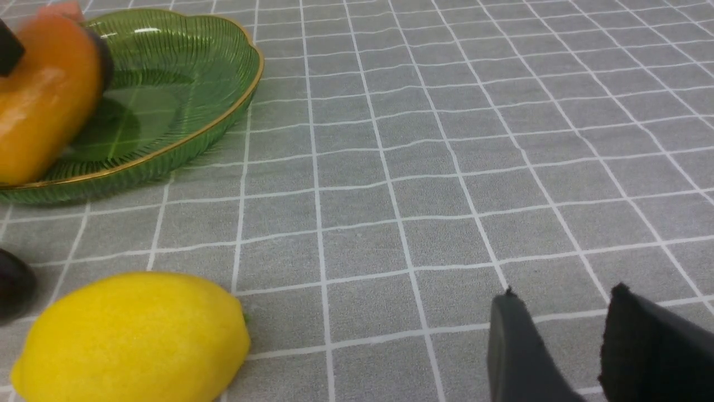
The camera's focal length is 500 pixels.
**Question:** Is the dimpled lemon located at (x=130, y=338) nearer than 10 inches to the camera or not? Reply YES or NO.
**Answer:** YES

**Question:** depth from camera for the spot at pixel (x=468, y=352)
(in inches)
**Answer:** 9.4 inches

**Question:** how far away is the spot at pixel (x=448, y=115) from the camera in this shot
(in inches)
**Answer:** 15.2 inches

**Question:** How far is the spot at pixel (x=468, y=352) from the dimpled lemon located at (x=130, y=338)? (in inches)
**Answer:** 5.7 inches

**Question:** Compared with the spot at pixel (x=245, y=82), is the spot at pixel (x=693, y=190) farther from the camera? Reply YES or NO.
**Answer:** NO

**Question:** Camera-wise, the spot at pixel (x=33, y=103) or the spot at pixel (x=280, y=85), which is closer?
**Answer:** the spot at pixel (x=33, y=103)

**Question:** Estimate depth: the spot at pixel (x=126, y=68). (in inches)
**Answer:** 17.7 inches

